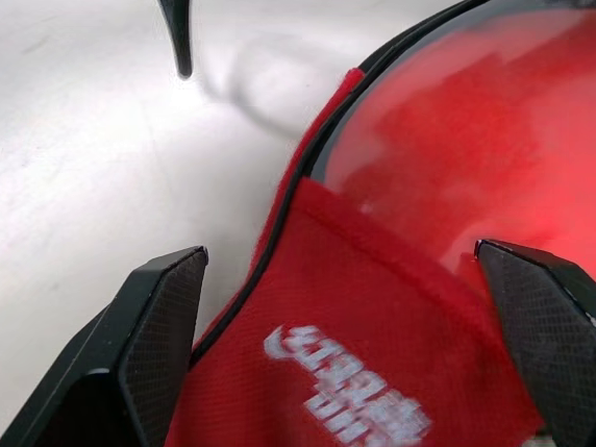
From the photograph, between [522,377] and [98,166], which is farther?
[98,166]

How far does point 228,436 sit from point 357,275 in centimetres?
4.6

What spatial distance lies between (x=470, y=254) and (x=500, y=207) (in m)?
0.016

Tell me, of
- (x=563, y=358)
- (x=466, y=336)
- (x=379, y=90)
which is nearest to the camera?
(x=563, y=358)

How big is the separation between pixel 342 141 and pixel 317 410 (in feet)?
0.232

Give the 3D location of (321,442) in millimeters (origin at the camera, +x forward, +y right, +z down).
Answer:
(86, 5, 46)

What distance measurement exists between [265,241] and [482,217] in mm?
57

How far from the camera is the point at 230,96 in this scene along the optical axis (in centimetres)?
17.5

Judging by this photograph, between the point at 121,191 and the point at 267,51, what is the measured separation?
0.090 metres

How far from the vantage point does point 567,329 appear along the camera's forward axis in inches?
2.69

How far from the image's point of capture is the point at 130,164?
16.0 centimetres

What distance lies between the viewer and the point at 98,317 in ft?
0.222

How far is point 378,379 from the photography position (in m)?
0.092

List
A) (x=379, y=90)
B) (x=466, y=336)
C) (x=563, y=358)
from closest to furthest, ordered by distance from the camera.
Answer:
(x=563, y=358), (x=466, y=336), (x=379, y=90)

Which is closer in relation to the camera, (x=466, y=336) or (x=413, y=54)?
(x=466, y=336)

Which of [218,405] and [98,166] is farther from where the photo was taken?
[98,166]

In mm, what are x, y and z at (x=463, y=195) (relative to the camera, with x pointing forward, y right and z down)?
(107, 43, -7)

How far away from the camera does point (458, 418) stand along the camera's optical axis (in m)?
0.086

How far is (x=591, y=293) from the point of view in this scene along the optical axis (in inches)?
2.71

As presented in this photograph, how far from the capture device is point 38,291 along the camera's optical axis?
133 mm

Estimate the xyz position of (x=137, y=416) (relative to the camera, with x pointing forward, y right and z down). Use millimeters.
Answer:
(62, -25, 29)

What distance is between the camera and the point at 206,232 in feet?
0.458
